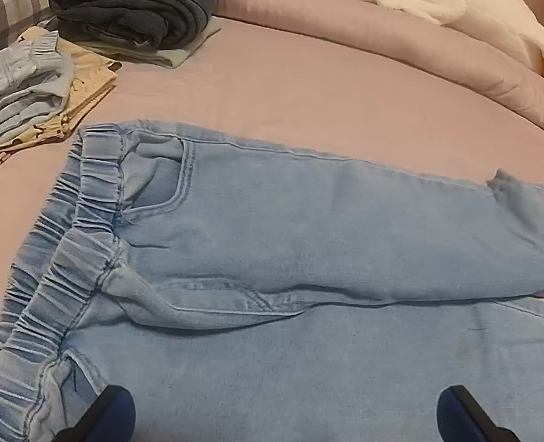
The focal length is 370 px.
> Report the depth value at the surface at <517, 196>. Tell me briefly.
It's roughly 353mm from the lens.
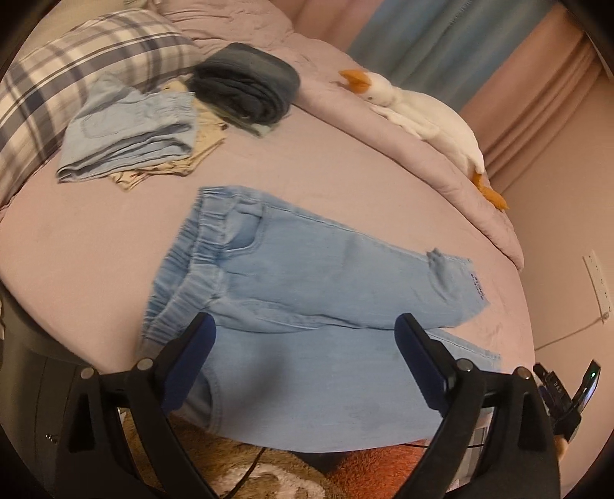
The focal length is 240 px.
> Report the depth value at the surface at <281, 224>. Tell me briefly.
It's roughly 299mm from the lens.
